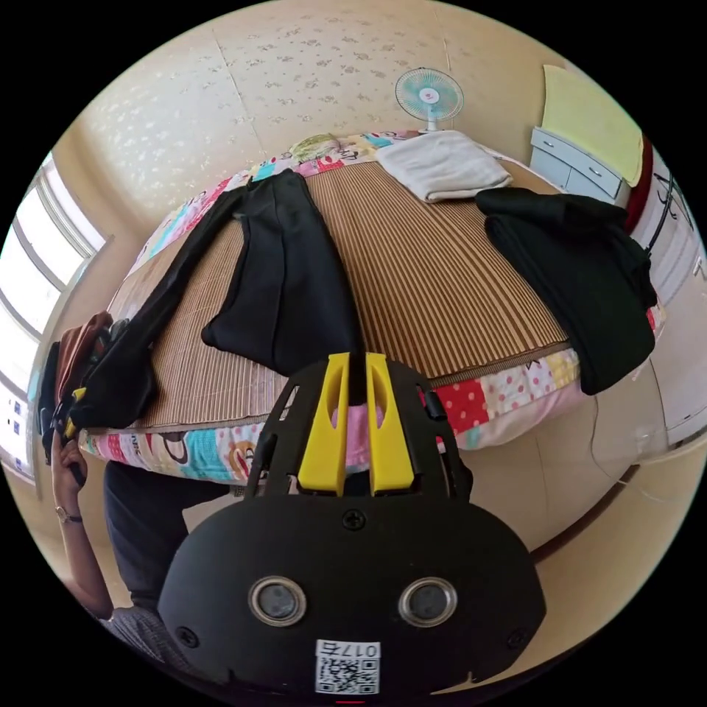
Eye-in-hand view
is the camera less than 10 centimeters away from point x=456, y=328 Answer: nope
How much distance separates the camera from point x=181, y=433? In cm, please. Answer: 23.8 centimeters
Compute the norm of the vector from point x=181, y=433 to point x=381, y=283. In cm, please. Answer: 37.4 centimeters
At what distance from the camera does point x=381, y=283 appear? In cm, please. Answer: 28.8 centimeters
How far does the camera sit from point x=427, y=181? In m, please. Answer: 0.348 meters
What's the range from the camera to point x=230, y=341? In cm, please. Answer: 26.8 centimeters
